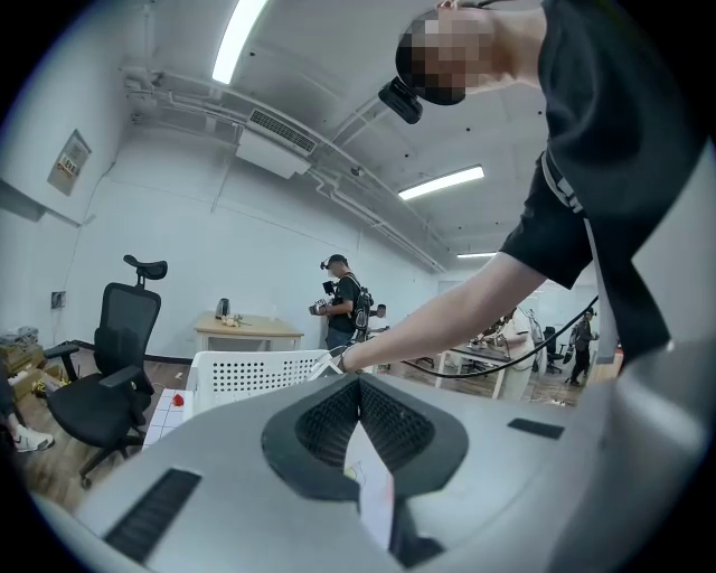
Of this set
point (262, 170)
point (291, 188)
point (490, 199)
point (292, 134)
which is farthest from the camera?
point (490, 199)

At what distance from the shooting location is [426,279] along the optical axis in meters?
5.687

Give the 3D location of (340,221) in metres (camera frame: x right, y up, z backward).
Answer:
(-0.286, 1.292, -3.136)

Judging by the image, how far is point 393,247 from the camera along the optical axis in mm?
4274

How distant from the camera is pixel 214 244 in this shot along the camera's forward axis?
1.763 meters

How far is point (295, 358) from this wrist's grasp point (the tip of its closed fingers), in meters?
0.395

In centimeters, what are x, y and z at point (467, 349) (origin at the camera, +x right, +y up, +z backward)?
(138.4, -77.1, -180.7)

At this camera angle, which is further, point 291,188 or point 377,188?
point 377,188

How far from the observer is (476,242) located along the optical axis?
14.515 ft

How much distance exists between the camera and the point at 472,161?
80.06 inches

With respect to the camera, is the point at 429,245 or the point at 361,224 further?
the point at 429,245

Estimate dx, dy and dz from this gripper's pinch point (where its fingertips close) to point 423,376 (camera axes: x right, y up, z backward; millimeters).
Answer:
(1255, -1602, -2698)

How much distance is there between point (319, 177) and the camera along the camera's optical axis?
214.7 cm

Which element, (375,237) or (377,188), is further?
(375,237)

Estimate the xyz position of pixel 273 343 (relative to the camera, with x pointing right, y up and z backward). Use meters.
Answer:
(-1.270, -0.861, -2.409)

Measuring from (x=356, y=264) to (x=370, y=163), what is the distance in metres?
1.934

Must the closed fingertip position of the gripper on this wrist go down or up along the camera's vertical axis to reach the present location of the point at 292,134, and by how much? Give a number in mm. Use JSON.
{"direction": "up", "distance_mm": 1843}

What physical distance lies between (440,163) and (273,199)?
2.772 metres

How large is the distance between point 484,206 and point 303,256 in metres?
3.938

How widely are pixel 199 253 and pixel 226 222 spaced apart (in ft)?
1.764

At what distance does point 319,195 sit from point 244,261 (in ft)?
5.706

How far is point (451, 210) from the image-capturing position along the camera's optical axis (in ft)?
11.543

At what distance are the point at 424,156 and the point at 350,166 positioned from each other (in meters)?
1.227

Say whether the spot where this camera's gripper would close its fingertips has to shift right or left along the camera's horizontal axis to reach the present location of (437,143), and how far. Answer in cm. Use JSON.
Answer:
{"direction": "right", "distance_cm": 122.4}

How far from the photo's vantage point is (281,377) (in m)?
0.402

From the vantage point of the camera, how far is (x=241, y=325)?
4.850ft

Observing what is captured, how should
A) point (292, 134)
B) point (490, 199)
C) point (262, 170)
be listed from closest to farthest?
point (292, 134)
point (262, 170)
point (490, 199)
